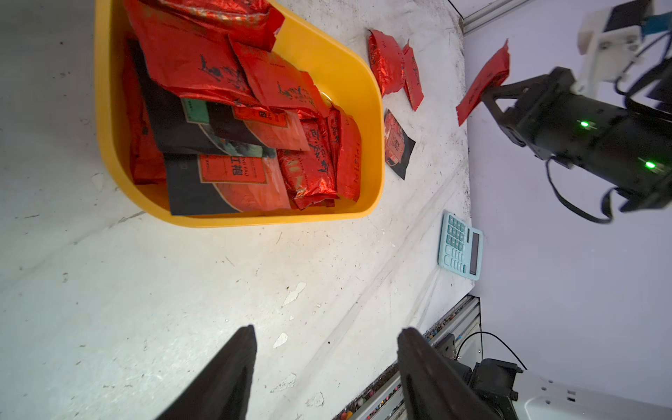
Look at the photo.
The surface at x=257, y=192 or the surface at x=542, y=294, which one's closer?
The surface at x=257, y=192 is nearer the lens.
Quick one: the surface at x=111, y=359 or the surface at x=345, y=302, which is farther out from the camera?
The surface at x=345, y=302 is further.
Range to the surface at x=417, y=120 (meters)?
0.472 meters from the camera.
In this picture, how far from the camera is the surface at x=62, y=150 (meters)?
0.154 meters, roughly.
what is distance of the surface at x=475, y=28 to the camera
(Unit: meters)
About 0.649 meters from the camera.
